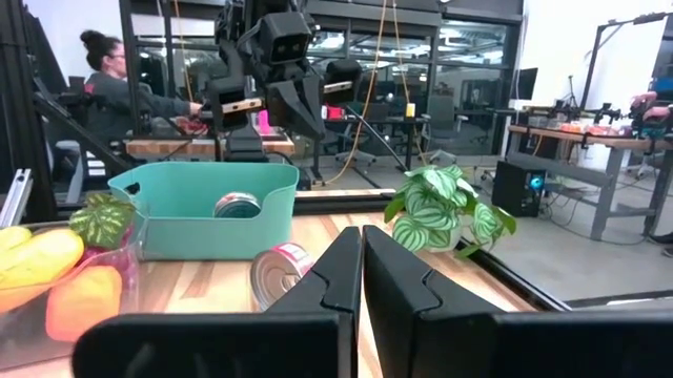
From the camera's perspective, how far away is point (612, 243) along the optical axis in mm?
2844

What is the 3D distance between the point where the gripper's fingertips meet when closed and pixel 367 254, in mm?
18

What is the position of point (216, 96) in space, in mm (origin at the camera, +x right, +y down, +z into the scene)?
(-125, -96, 361)

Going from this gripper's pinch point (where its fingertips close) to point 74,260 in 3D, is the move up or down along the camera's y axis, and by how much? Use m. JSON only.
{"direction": "down", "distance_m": 0.052}

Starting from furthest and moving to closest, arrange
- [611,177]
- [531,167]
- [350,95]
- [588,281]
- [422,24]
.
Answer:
[422,24], [531,167], [611,177], [588,281], [350,95]

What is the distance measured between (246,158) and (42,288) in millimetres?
406

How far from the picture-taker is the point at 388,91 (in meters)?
4.82

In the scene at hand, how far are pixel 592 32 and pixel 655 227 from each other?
7.226 ft

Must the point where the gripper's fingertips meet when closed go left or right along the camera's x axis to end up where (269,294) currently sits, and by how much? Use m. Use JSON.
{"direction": "left", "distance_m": 0.086}

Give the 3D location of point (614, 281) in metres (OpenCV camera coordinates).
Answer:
(1.837, 0.624, 2.229)

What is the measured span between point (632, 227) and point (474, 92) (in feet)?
8.53

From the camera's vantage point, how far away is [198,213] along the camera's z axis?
2.137ft

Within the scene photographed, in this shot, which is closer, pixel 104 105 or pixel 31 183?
pixel 31 183

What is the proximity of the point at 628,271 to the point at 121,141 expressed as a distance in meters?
3.26

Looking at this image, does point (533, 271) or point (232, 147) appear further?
point (533, 271)

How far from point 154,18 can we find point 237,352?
3.49 meters

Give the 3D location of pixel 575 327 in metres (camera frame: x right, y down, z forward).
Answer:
(0.025, 0.014, 0.035)

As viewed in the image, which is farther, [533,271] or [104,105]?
[533,271]

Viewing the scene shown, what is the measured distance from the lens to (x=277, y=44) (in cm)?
36.9

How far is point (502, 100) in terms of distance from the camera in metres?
5.02

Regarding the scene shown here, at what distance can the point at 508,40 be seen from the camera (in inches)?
191.17

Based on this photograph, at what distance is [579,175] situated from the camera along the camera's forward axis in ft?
9.85

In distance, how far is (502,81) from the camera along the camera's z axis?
4976mm

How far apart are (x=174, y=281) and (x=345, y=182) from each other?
3.79 meters

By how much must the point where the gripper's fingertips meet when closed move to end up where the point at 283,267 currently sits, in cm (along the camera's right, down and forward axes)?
(-6.6, 6.9, 26.4)

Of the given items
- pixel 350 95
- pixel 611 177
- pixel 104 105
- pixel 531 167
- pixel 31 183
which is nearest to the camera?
pixel 350 95

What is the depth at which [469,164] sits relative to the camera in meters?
5.14
